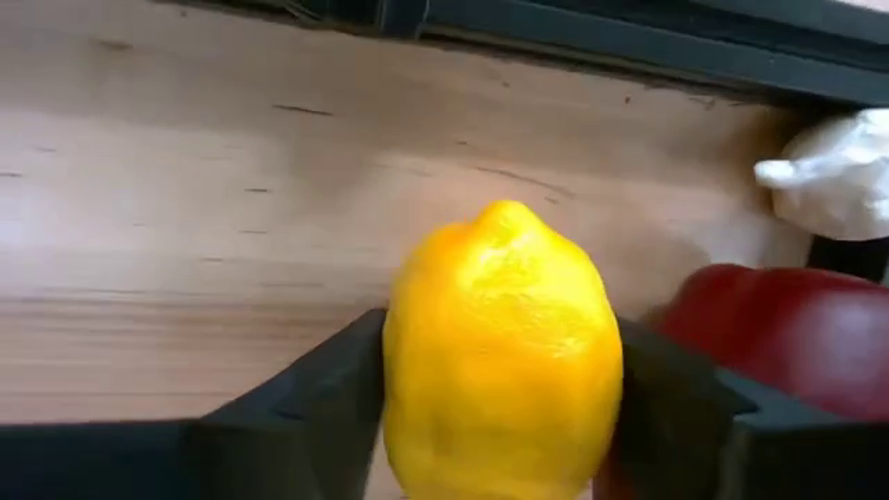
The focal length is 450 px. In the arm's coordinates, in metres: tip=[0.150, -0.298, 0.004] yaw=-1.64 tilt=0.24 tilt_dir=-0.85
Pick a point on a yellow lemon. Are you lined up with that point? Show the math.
Yellow lemon: pixel (503, 364)
Going straight down, the gripper lands at: (499, 328)
Offset right in the picture ≈ -0.010 m
Offset up in the picture ≈ 0.008 m (measured parallel to the ground, though from here the point appears below the landing spot)
Picture right, in the arm's axes = (cos(yaw), sin(yaw)) = (cos(-1.64), sin(-1.64)) = (-0.069, -0.998)
Picture up, in the arm's axes = (-sin(yaw), cos(yaw)) = (0.998, -0.069)
Move = offset right * picture right + offset up * picture up = -0.010 * (-0.069, -0.998) + 0.008 * (0.998, -0.069) = (0.009, 0.009) m
New position = tip + move = (0.150, -0.298) + (0.009, 0.009) = (0.159, -0.289) m
Length of the move = sqrt(0.009^2 + 0.009^2) = 0.013 m
Lined up (within 0.02 m)? 0.013 < 0.02, so yes
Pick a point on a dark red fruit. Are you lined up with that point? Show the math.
Dark red fruit: pixel (785, 334)
Going straight down, the gripper lands at: (499, 328)
Offset right in the picture ≈ 0.043 m
Offset up in the picture ≈ 0.009 m
Picture right, in the arm's axes = (cos(yaw), sin(yaw)) = (cos(-1.64), sin(-1.64)) = (-0.069, -0.998)
Picture up, in the arm's axes = (-sin(yaw), cos(yaw)) = (0.998, -0.069)
Move = offset right * picture right + offset up * picture up = 0.043 * (-0.069, -0.998) + 0.009 * (0.998, -0.069) = (0.006, -0.044) m
New position = tip + move = (0.150, -0.298) + (0.006, -0.044) = (0.156, -0.342) m
Length of the move = sqrt(0.006^2 + (-0.044)^2) = 0.044 m
Lined up (within 0.02 m)? 0.044 >= 0.02, so no
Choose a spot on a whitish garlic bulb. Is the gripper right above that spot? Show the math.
Whitish garlic bulb: pixel (834, 175)
Going straight down, the gripper lands at: (499, 328)
Offset right in the picture ≈ 0.083 m
Offset up in the picture ≈ 0.037 m
Picture right, in the arm's axes = (cos(yaw), sin(yaw)) = (cos(-1.64), sin(-1.64)) = (-0.069, -0.998)
Picture up, in the arm's axes = (-sin(yaw), cos(yaw)) = (0.998, -0.069)
Move = offset right * picture right + offset up * picture up = 0.083 * (-0.069, -0.998) + 0.037 * (0.998, -0.069) = (0.031, -0.085) m
New position = tip + move = (0.150, -0.298) + (0.031, -0.085) = (0.181, -0.383) m
Length of the move = sqrt(0.031^2 + (-0.085)^2) = 0.090 m
Lined up (within 0.02 m)? 0.090 >= 0.02, so no
